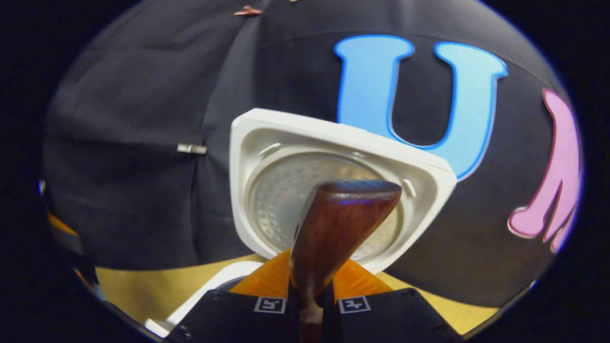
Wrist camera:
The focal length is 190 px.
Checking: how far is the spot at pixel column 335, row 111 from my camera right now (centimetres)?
33.6 centimetres

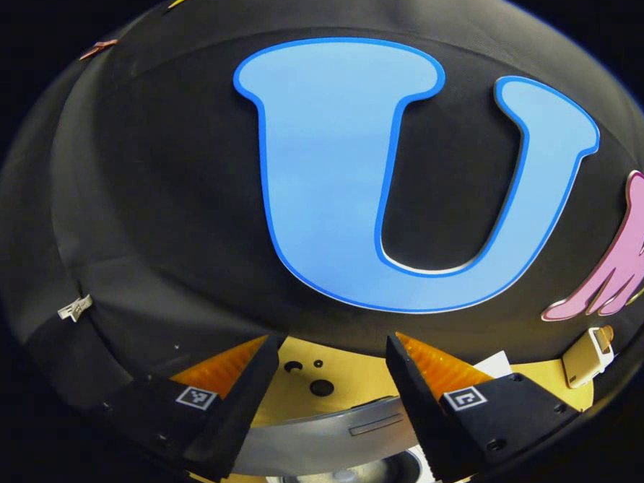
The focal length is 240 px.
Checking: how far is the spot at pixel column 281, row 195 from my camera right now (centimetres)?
21.9 centimetres

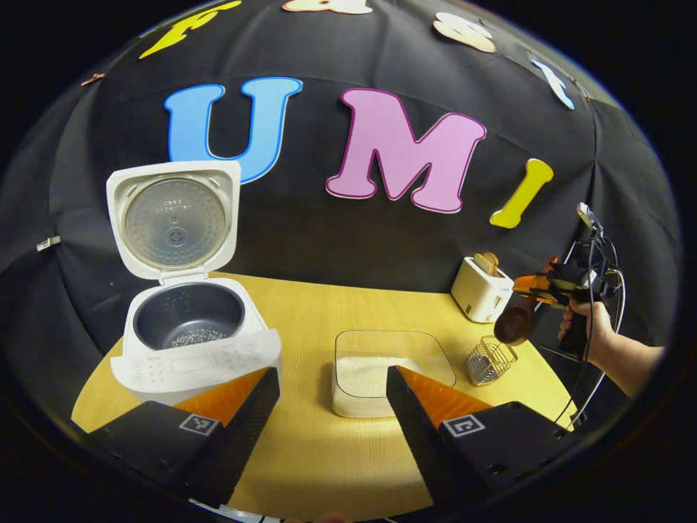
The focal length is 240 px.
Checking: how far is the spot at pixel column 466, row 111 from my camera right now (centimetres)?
38.8 centimetres

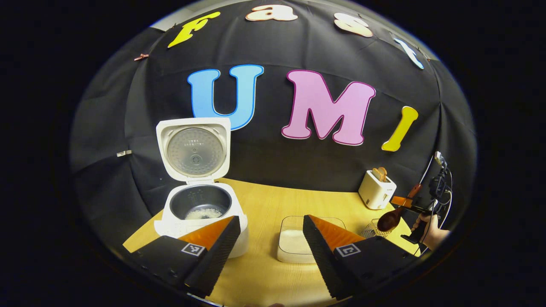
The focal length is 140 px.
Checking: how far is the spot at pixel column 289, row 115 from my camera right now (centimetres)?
49.1 centimetres

